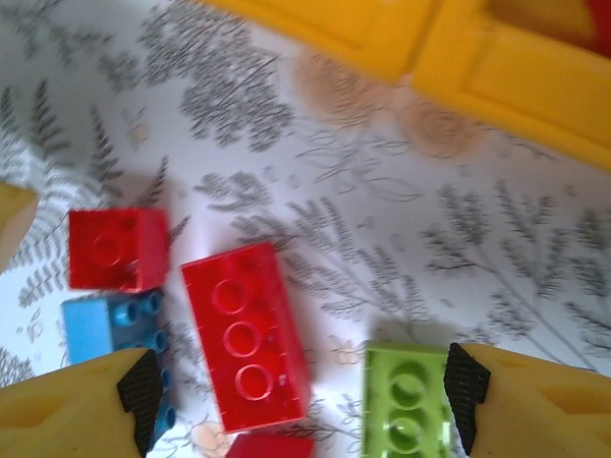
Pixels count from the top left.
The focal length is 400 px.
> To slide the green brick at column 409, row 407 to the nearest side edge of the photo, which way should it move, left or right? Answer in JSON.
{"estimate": "right"}
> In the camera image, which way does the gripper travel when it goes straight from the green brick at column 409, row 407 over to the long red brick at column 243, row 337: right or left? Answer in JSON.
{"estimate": "left"}
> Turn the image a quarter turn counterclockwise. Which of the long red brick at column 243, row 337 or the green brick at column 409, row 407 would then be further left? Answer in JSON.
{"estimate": "the long red brick"}
